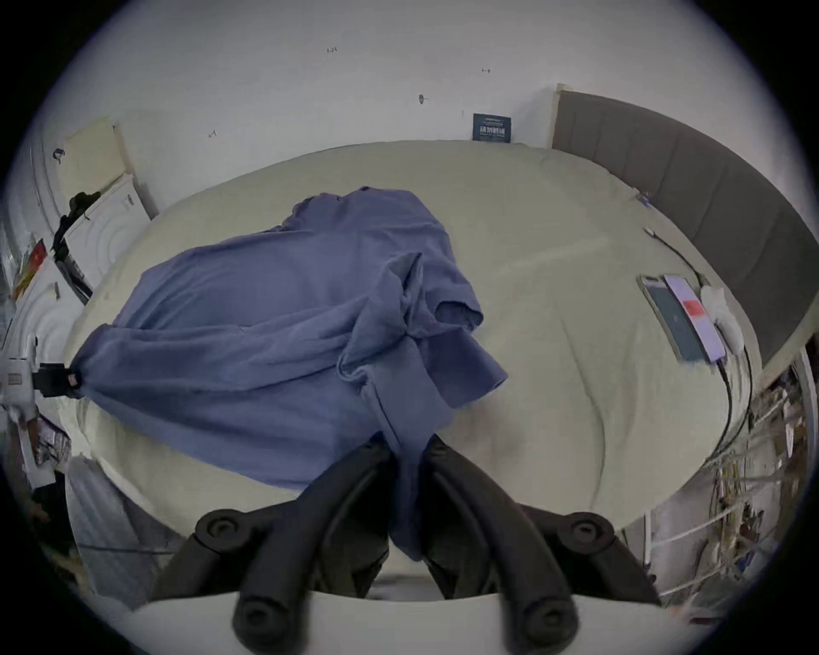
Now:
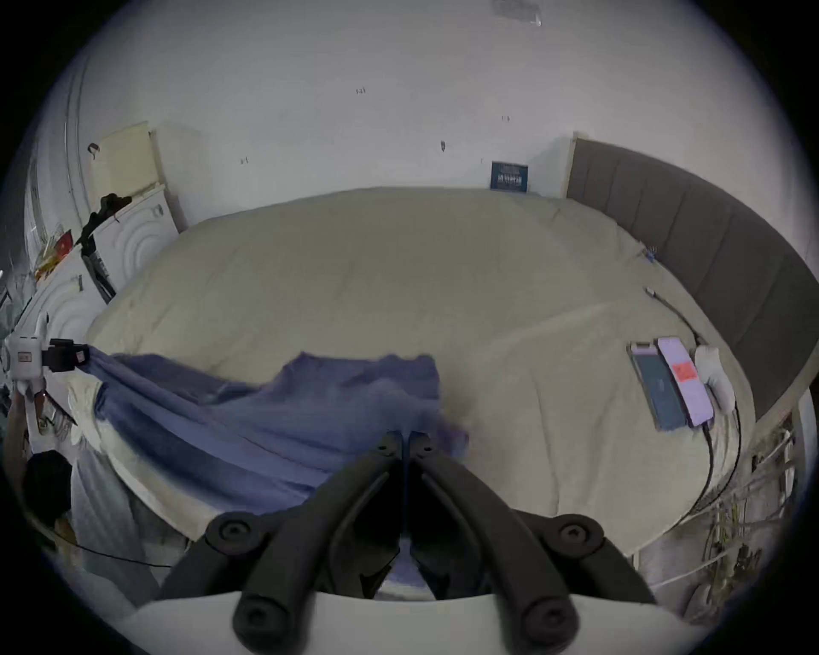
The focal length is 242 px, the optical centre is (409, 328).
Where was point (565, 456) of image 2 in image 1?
[601, 386]
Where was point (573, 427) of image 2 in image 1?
[602, 355]
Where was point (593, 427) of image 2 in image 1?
[622, 355]
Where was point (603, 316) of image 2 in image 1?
[609, 248]
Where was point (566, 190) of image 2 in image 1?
[552, 140]
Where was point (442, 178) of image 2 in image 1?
[422, 132]
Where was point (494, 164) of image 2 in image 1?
[476, 116]
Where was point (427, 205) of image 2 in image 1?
[409, 154]
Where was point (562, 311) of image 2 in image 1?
[568, 241]
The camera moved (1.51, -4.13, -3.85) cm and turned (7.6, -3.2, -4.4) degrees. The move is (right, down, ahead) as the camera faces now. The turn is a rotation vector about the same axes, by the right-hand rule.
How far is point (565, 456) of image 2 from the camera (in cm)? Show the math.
Match in image 1: (601, 386)
Lens distortion: too large to triangulate
Depth by eye ≈ 18.0 cm
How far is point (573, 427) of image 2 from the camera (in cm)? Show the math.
Match in image 1: (602, 355)
Lens distortion: too large to triangulate
Depth by eye ≈ 19.8 cm
